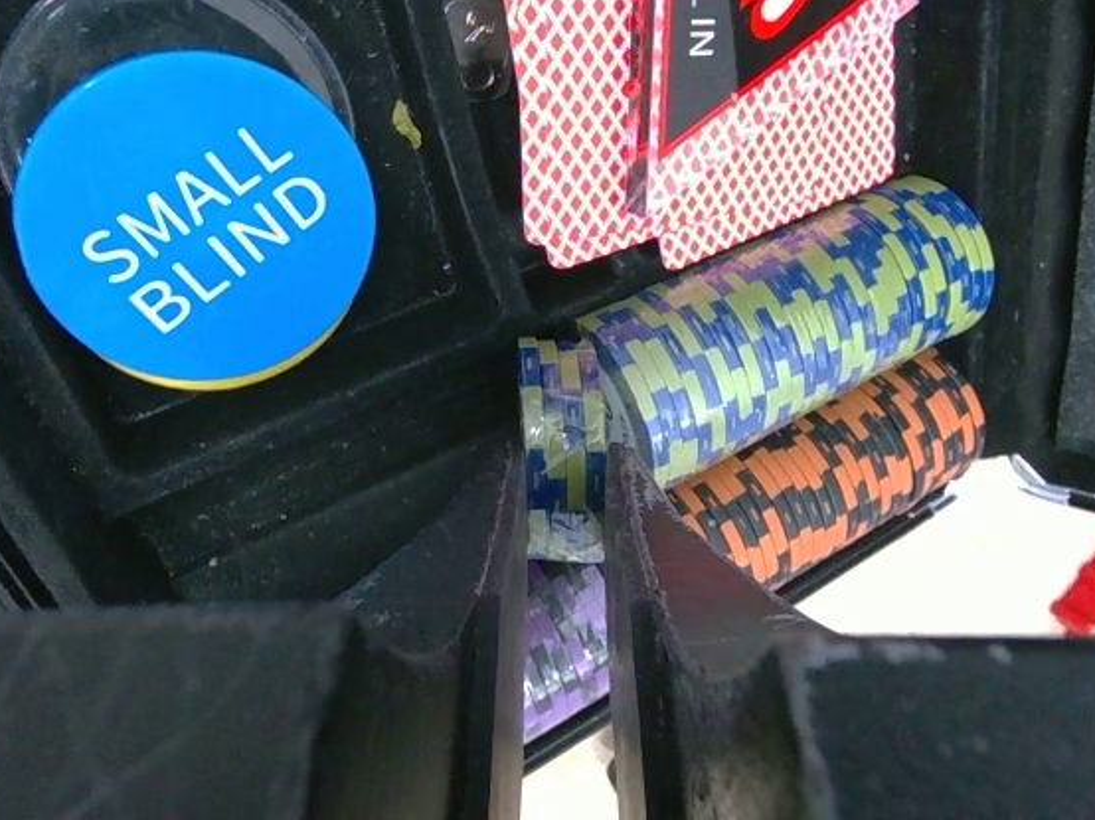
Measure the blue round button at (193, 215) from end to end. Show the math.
True size: about 4.9 cm
Opposite edges: (119, 365), (267, 68)
Size in pixels = sqrt((267 - 119)^2 + (365 - 68)^2) = 332 px
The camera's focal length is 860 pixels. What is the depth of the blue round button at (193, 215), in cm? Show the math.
Depth = focal length * true size / size in pixels = 860 * 4.9 / 332 = 12.7 cm
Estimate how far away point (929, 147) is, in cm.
18.8
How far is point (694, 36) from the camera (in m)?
0.148
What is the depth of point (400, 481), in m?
0.177
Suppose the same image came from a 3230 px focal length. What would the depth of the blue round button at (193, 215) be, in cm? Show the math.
Depth = focal length * true size / size in pixels = 3230 * 4.9 / 332 = 47.7 cm
